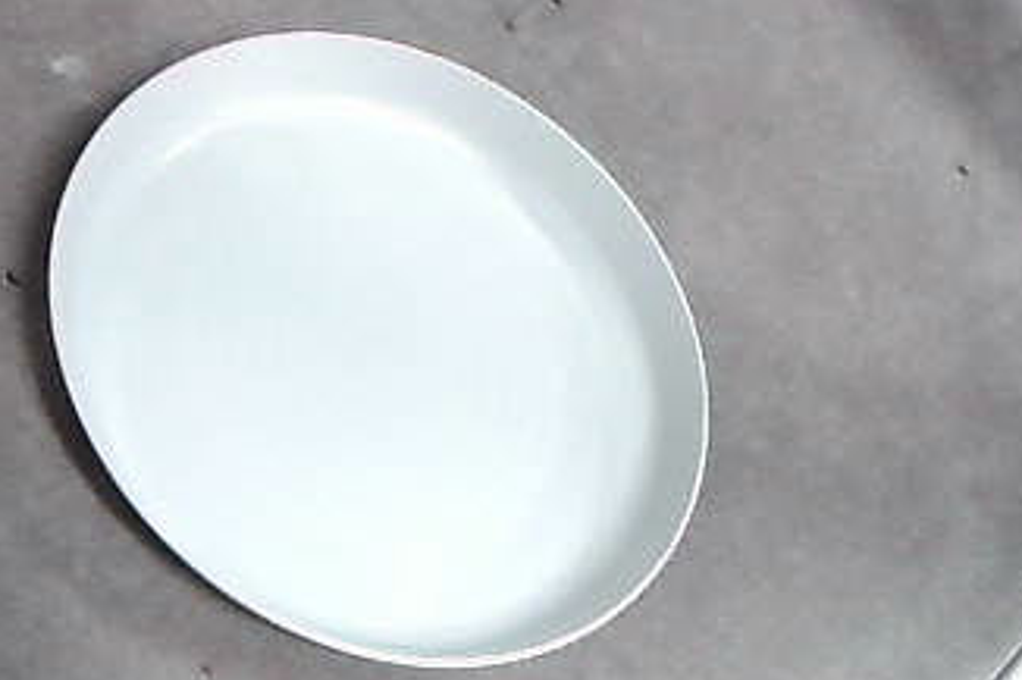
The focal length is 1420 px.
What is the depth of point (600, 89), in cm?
46.7
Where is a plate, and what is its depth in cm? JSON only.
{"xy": [374, 330], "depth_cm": 39.3}
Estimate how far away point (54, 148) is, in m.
0.38
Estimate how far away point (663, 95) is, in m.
0.48
